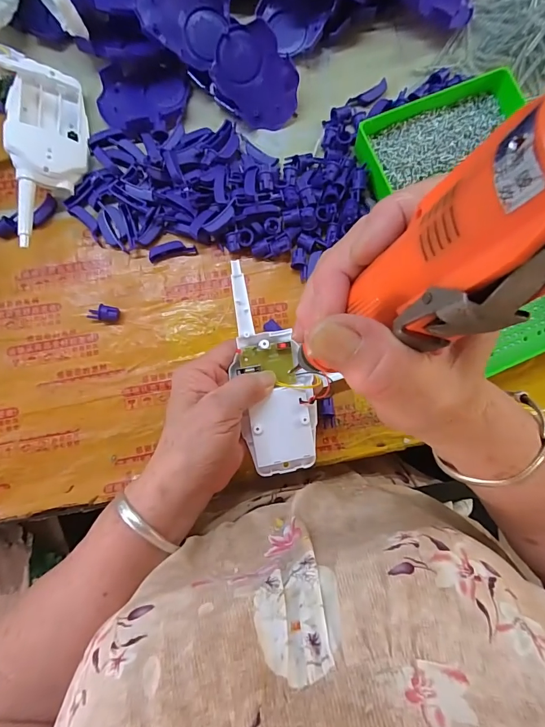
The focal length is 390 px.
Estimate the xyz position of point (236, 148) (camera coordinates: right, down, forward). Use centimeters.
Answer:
(-3.3, -20.0, 36.0)

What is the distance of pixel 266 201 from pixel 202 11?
7.18 inches

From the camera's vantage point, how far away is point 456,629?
0.175 m

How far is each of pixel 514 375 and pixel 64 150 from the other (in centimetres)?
44.7

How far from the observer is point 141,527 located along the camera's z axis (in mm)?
258

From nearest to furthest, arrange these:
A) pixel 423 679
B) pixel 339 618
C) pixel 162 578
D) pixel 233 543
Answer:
pixel 423 679 → pixel 339 618 → pixel 162 578 → pixel 233 543

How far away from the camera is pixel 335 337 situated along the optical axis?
12.6cm

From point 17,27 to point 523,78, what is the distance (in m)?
0.491

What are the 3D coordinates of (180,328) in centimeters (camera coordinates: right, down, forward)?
(-8.3, -3.1, 34.8)

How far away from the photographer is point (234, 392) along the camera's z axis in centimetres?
26.6

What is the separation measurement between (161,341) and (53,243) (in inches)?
5.45

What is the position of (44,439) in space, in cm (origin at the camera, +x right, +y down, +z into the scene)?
(-19.8, 6.6, 33.5)

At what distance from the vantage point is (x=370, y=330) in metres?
0.128

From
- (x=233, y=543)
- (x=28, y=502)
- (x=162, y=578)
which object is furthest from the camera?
(x=28, y=502)

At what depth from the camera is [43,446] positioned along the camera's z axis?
334 millimetres

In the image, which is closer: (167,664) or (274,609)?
(167,664)

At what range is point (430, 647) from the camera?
17.0 centimetres

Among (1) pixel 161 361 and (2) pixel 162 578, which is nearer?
(2) pixel 162 578

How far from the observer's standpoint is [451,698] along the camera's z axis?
0.156 metres

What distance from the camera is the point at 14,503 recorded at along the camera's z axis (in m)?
0.330

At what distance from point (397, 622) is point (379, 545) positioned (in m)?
0.046

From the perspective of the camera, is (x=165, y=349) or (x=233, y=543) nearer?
(x=233, y=543)

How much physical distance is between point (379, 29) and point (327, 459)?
16.49 inches
